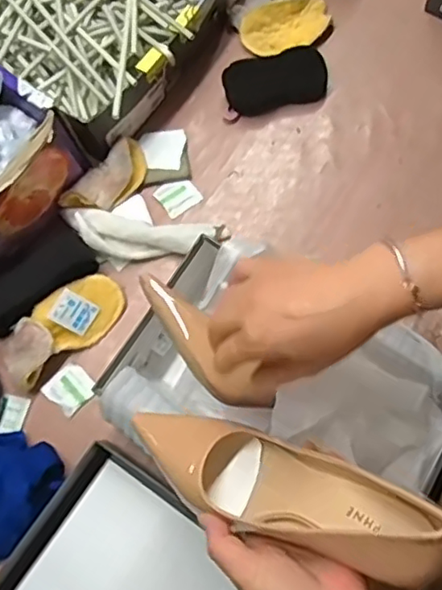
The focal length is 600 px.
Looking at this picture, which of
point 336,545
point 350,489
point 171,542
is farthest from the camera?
point 171,542

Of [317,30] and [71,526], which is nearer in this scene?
[71,526]

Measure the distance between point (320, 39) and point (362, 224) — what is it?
0.852 feet

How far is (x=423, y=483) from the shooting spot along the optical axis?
0.51 metres

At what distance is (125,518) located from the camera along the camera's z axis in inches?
24.15

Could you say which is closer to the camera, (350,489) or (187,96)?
(350,489)

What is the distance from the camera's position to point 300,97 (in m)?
0.71

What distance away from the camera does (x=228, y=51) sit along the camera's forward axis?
0.74 metres

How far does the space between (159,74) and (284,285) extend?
14.59 inches

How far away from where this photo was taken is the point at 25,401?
66.0 cm

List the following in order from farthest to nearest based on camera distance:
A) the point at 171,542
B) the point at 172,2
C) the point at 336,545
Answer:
1. the point at 172,2
2. the point at 171,542
3. the point at 336,545

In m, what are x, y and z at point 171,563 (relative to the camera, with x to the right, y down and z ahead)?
(-0.042, 0.247, 0.606)

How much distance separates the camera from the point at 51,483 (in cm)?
61.2

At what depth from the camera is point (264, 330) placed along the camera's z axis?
0.39m

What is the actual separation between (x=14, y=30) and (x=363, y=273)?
499 mm

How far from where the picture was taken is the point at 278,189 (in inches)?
27.37

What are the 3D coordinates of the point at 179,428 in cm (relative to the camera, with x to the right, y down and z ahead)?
(-3.1, 10.2, 49.7)

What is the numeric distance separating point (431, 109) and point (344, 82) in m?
0.11

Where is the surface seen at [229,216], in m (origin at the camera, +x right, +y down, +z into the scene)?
(0.011, -0.093, 0.693)

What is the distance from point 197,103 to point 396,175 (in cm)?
25.9

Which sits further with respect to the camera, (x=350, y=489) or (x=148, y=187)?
(x=148, y=187)

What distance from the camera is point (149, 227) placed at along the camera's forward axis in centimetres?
67.4

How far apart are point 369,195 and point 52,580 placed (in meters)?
0.49
